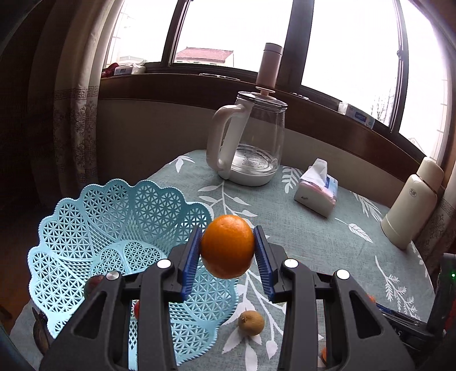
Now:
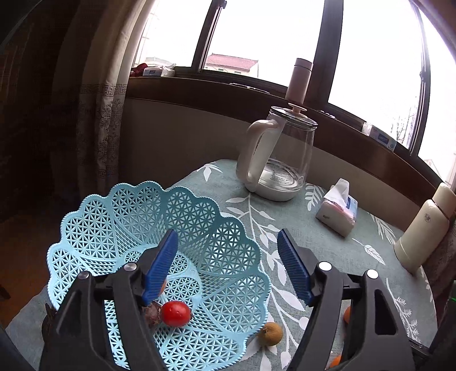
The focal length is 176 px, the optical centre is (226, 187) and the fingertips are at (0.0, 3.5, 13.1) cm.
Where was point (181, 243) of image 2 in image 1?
[152, 236]
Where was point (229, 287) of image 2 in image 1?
[201, 274]
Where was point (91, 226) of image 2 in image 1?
[67, 228]
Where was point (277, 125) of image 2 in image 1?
[244, 109]
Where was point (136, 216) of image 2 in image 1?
[107, 215]
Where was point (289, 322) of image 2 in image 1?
[272, 310]
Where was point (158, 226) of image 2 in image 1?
[129, 222]
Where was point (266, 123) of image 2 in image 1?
[233, 108]
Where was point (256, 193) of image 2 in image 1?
[229, 180]
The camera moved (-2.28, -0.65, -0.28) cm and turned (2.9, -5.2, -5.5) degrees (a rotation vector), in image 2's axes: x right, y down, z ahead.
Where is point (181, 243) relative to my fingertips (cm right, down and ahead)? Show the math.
Same point in image 1: (152, 236)
Lens distortion: too large to triangulate
Depth by eye ≈ 21.2 cm
Right of the camera ≈ -5.8 cm
Down from the camera ≈ 7.1 cm
From the fingertips = (right, down, depth) - fingertips = (-5.8, 7.1, 21.2) - (0.0, 3.5, 13.1) = (-5.8, 3.6, 8.1) cm
Is that point where the fingertips would close? no
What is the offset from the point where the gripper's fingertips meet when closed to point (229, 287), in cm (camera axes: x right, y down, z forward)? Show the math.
Same point in image 1: (201, 274)
Lens distortion: too large to triangulate
Depth by eye ≈ 17.0 cm
Right of the camera ≈ 0.4 cm
Down from the camera ≈ 10.9 cm
From the fingertips = (right, down, depth) - fingertips = (0.4, 10.9, 17.0) - (0.0, 3.5, 13.1) = (0.4, 7.4, 3.9) cm
Is that point where the fingertips would close? no
